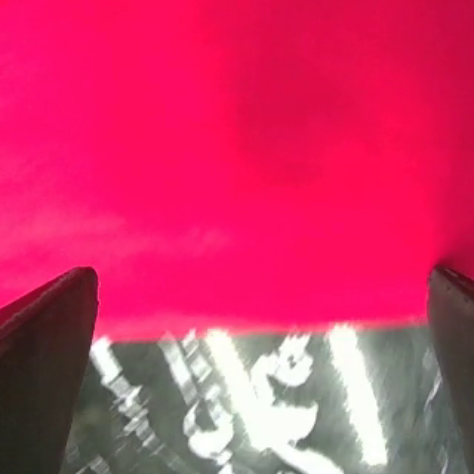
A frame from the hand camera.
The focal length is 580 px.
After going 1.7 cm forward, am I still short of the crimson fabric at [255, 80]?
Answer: yes
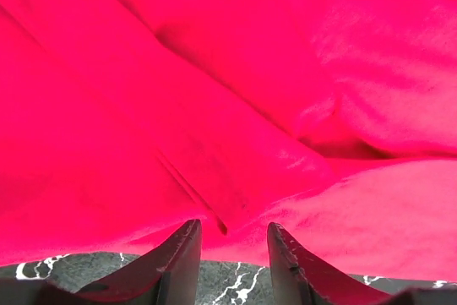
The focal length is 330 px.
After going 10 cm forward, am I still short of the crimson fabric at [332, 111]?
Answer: no
